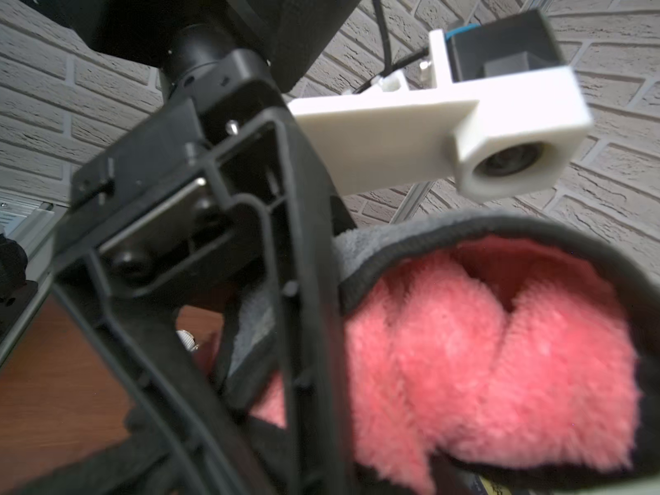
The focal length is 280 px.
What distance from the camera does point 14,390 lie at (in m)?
0.333

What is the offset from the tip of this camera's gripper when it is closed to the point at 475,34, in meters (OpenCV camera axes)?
(0.050, -0.120, 0.001)

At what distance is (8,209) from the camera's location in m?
0.510

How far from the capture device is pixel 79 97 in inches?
19.31

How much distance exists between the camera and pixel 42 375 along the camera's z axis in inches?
13.99

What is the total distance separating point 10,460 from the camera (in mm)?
291

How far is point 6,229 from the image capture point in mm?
480

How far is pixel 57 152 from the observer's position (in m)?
0.524

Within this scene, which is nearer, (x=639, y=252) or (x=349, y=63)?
(x=639, y=252)

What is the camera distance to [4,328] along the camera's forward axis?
369mm

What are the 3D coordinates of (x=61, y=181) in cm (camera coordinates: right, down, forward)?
(-53.4, -12.2, 55.5)

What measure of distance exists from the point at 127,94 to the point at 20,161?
23.0 centimetres

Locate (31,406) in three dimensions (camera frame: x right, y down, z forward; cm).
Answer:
(-35.0, 17.4, 32.9)

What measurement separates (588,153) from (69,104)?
0.948 meters

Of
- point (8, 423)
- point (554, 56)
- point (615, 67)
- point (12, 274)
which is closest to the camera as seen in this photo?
point (554, 56)

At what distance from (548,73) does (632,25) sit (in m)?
0.709

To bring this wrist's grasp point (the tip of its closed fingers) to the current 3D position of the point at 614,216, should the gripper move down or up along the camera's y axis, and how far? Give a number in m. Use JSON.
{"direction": "up", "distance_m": 0.098}

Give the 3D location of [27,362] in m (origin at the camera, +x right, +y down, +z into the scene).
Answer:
(-0.387, 0.138, 0.359)

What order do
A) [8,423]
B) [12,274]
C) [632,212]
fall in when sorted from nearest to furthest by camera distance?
1. [8,423]
2. [12,274]
3. [632,212]

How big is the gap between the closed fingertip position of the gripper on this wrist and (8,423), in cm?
43.6

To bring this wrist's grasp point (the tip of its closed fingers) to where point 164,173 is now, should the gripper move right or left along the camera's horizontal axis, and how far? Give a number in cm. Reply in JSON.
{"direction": "left", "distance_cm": 4.5}

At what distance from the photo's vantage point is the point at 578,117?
0.079 m

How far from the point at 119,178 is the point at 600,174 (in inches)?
27.18

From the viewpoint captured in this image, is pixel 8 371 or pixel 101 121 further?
pixel 101 121

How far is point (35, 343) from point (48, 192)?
331 mm

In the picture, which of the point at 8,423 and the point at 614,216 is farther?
the point at 614,216

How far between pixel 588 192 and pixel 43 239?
0.984 meters
